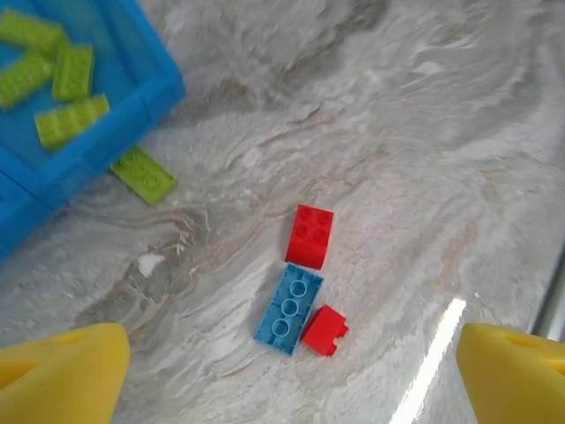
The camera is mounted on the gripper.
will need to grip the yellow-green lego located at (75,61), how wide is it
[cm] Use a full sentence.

The real width of the yellow-green lego located at (75,61) is roughly 3.6 centimetres.

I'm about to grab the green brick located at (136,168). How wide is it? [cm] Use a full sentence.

The green brick located at (136,168) has a width of 3.2 centimetres.

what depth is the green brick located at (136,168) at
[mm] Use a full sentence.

The green brick located at (136,168) is at a depth of 310 millimetres.

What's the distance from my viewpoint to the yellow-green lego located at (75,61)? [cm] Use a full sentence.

The range from the camera to the yellow-green lego located at (75,61) is 34.5 centimetres.

